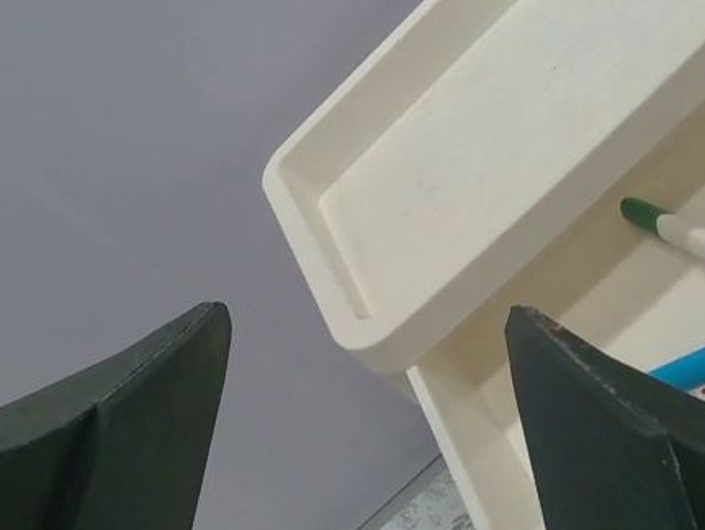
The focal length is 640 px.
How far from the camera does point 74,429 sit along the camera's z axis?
7.8 cm

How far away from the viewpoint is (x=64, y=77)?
38.3 cm

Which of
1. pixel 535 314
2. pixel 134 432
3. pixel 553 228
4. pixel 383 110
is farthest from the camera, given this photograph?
pixel 383 110

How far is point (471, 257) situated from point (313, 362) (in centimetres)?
27.9

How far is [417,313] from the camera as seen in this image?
25.9cm

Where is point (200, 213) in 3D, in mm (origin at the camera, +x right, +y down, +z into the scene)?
(-103, -35, 439)

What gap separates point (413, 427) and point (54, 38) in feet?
1.305

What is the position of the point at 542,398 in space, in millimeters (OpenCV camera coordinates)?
(36, 25, 120)

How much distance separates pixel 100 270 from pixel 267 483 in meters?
0.233

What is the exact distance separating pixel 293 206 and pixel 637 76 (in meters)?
0.192

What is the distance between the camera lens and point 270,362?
50.1 cm

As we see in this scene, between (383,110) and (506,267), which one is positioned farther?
(383,110)

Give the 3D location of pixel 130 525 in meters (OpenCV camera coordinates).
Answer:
(-0.032, 0.037, 0.093)

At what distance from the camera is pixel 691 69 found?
23.4 cm

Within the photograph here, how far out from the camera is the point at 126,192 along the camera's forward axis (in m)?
0.422

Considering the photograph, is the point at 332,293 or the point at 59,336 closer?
the point at 332,293

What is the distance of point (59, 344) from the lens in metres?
0.454

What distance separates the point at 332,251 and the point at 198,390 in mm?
222

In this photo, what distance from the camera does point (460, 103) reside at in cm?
35.9

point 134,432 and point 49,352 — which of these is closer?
point 134,432

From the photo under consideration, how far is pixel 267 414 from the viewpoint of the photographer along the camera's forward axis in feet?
1.707

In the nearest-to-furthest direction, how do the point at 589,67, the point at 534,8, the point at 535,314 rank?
the point at 535,314 → the point at 589,67 → the point at 534,8

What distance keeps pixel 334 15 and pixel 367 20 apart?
0.022m
